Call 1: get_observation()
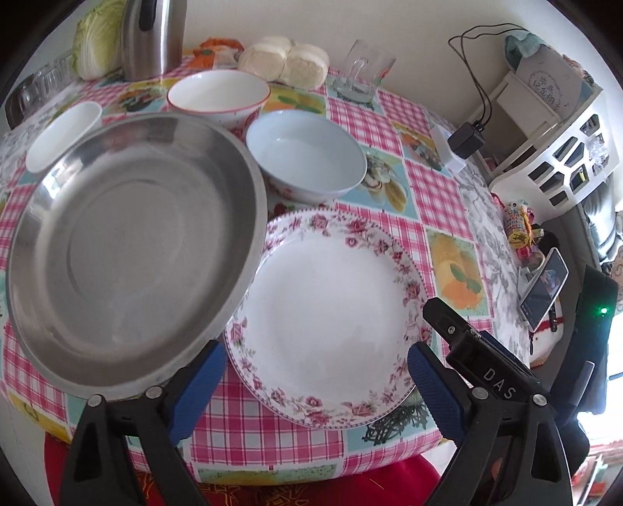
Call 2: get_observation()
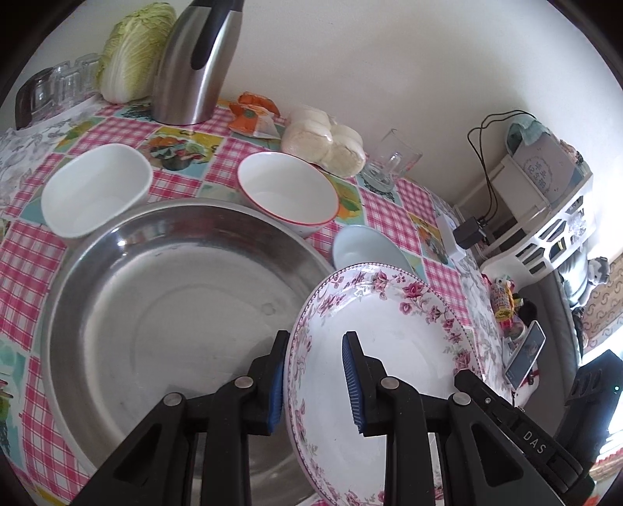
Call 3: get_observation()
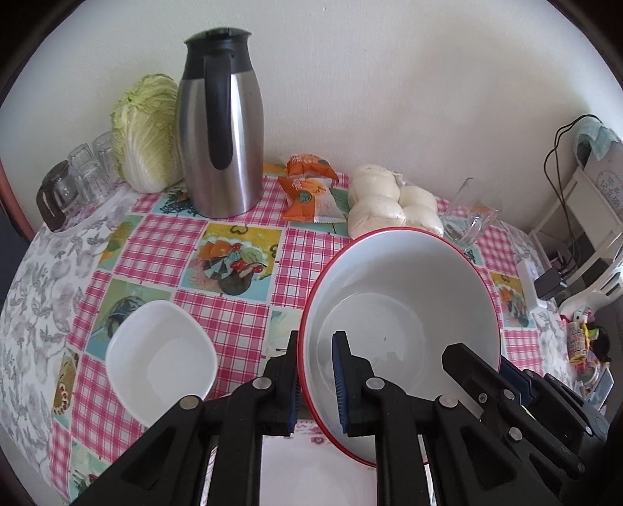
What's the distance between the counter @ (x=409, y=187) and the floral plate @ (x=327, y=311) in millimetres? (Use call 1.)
224 mm
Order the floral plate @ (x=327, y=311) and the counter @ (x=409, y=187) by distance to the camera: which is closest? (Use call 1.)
The floral plate
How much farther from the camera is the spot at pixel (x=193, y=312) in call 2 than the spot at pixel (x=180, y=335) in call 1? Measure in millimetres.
32 mm
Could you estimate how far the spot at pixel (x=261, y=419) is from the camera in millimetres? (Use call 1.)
156 mm
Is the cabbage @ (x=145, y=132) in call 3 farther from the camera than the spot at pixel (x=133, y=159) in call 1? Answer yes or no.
Yes
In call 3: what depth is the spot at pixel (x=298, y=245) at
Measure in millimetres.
330 mm
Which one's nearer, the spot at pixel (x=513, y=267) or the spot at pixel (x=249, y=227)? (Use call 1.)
The spot at pixel (x=249, y=227)
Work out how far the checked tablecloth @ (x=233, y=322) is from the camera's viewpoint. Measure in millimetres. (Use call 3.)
260 mm
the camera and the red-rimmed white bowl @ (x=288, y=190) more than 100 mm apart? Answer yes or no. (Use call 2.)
Yes
